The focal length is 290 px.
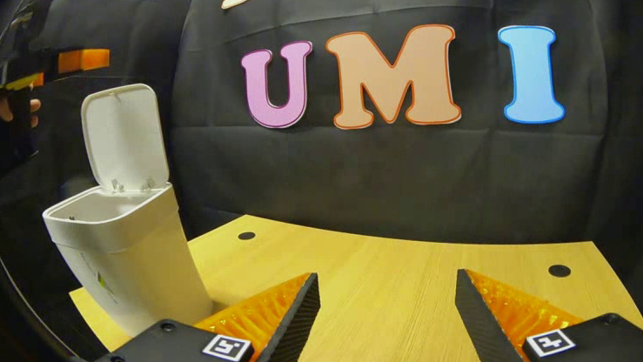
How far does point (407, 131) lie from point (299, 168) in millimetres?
370

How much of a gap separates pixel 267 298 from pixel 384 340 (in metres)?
0.346

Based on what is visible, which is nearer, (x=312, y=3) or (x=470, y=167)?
(x=470, y=167)

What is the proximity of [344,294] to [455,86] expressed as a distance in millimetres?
614

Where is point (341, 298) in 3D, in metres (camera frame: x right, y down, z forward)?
(0.029, 0.251, 0.502)

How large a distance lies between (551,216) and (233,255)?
2.767ft

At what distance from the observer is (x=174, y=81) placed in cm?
125.4

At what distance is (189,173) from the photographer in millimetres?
1240

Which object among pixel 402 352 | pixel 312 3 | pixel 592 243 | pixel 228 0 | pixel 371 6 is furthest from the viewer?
pixel 228 0

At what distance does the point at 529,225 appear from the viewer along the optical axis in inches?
23.45

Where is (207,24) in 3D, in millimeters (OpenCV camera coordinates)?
(-586, -818, 1101)

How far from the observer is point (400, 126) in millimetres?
732

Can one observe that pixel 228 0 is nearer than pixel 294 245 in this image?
No

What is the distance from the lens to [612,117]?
0.414 metres

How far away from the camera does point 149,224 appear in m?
0.329

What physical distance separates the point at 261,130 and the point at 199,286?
0.669 meters

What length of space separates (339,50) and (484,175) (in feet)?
1.917

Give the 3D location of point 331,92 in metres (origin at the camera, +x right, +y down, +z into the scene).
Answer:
(0.025, -0.298, 0.818)

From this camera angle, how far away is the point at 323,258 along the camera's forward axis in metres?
0.677

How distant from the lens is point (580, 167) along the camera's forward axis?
19.43 inches

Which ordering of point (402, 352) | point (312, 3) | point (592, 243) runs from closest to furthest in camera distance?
1. point (402, 352)
2. point (592, 243)
3. point (312, 3)

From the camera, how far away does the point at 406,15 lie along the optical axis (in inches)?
26.01
